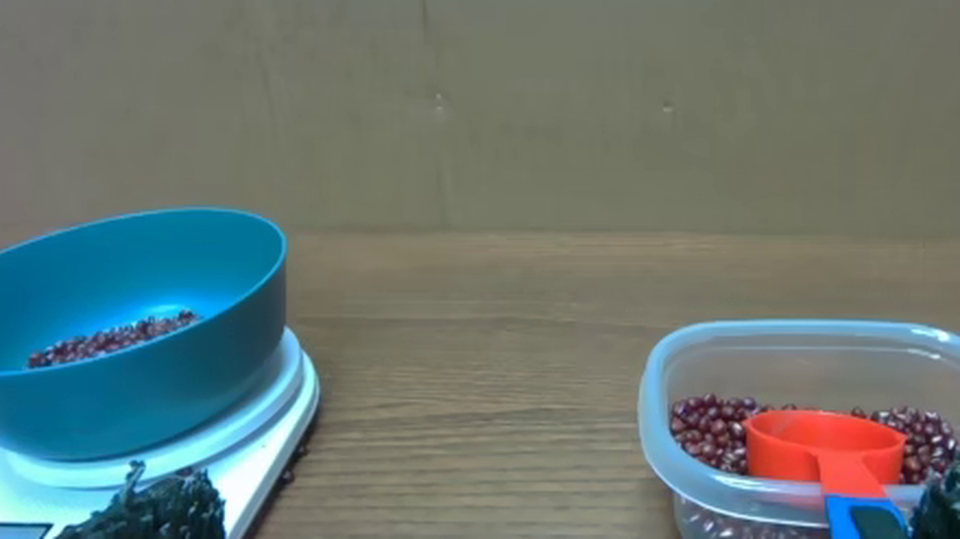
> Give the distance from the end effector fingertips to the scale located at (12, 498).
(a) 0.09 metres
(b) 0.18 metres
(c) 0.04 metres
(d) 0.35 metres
(d)
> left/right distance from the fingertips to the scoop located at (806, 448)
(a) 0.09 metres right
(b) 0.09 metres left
(a)
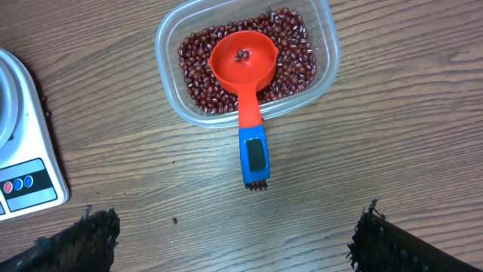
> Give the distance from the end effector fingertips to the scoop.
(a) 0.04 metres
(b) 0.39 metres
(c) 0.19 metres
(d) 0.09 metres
(c)
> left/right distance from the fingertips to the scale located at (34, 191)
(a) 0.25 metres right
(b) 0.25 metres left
(b)
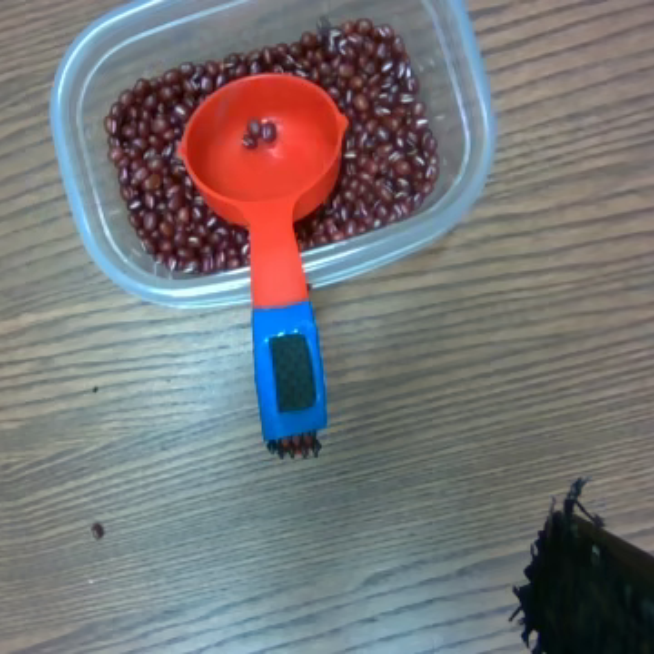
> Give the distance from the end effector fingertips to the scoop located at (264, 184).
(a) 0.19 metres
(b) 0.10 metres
(a)
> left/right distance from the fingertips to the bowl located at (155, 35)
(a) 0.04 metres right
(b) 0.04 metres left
(b)
